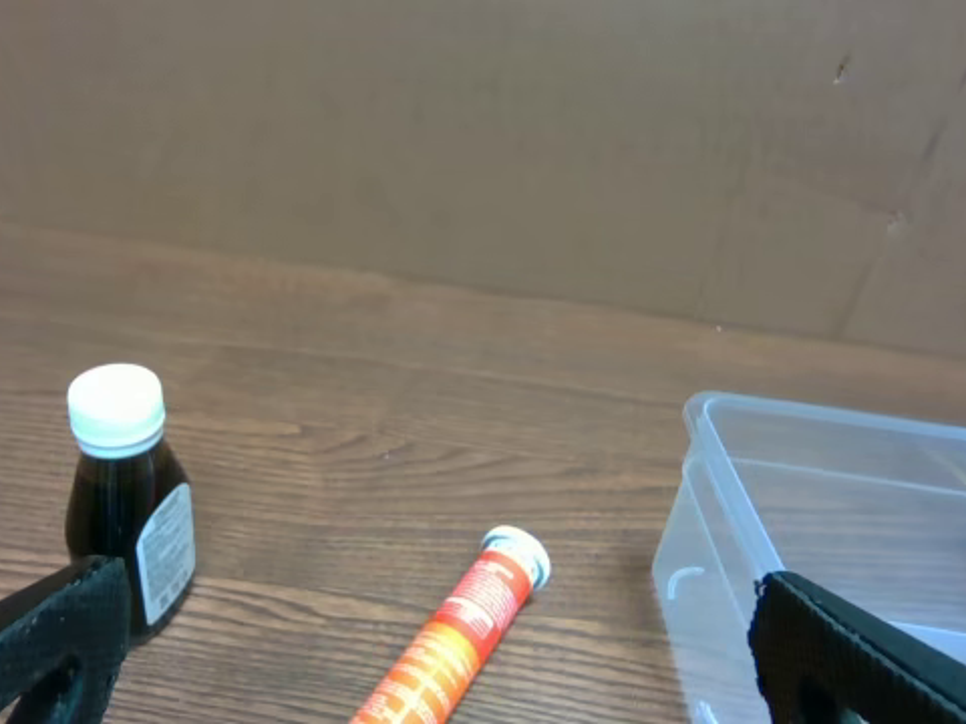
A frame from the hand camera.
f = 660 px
If the white cap near (117, 393) were picked up and set down at the orange tube, it would have traveled across the image to the right.
Toward the white cap near (117, 393), the orange tube must move in the image in this vertical direction: up.
